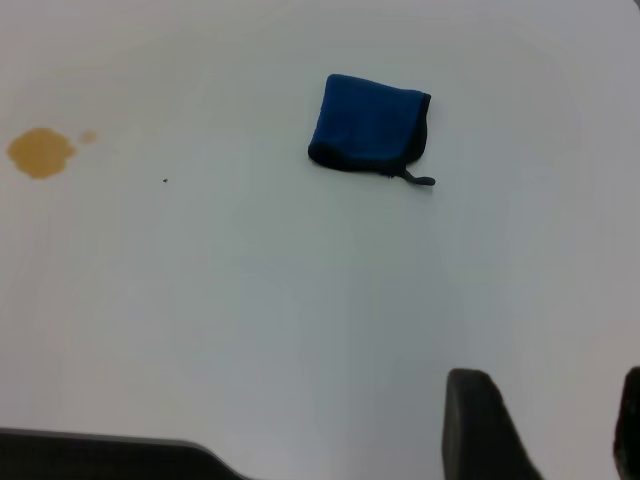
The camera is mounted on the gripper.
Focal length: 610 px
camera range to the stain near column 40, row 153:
599 mm.
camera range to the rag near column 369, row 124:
614 mm.
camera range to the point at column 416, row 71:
672 mm.
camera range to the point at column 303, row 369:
485 mm.
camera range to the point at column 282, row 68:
670 mm.
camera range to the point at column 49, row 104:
634 mm.
